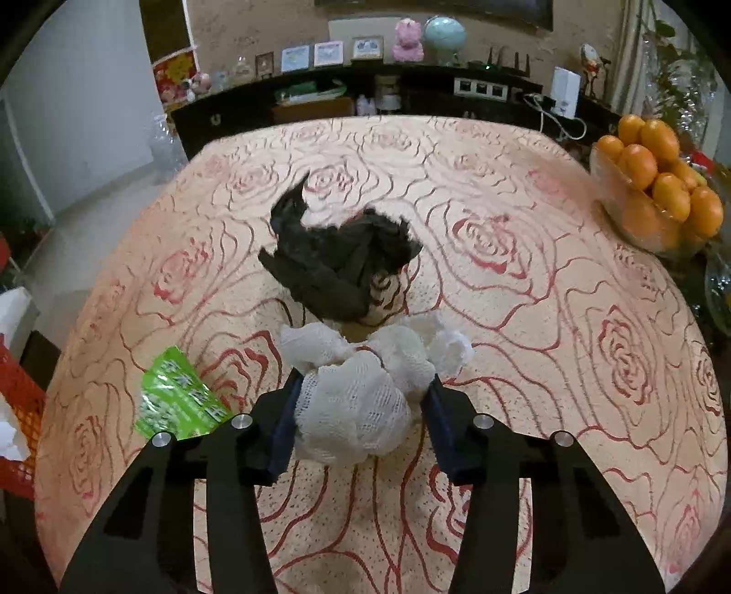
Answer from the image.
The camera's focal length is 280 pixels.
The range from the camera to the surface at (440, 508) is ten centimetres.
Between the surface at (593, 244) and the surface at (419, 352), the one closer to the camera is the surface at (419, 352).
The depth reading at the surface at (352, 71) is eighty-six centimetres.
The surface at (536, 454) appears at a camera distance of six centimetres.
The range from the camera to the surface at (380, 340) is eleven centimetres.
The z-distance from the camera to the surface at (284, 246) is thirteen centimetres.
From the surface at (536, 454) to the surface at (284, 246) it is thirteen centimetres.
